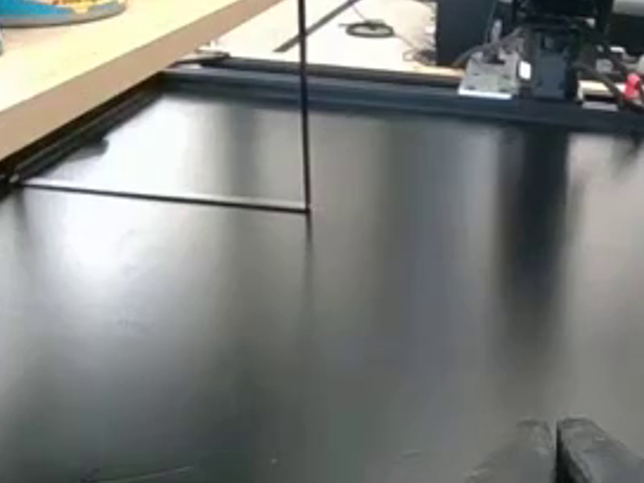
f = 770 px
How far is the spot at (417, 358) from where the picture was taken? 383 mm
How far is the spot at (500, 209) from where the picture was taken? 546 mm
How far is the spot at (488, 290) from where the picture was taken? 444 mm
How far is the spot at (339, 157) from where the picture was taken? 640 mm
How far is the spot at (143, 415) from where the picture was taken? 355 mm
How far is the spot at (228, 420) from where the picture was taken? 347 mm
